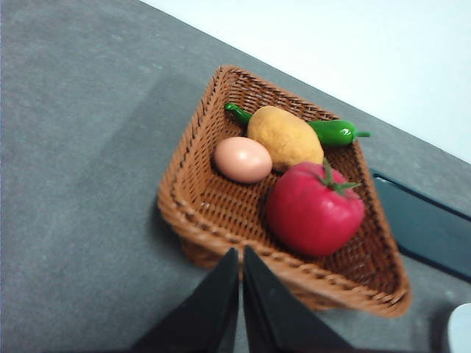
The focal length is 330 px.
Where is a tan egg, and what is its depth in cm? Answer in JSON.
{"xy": [243, 159], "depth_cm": 31.2}
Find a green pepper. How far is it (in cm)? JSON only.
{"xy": [335, 132], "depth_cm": 40.0}
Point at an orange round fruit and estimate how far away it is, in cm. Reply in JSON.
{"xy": [285, 137], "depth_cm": 34.5}
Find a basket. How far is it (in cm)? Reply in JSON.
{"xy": [193, 213], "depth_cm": 20.6}
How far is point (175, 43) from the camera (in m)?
0.567
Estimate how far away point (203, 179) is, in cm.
30.6
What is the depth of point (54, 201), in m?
0.242
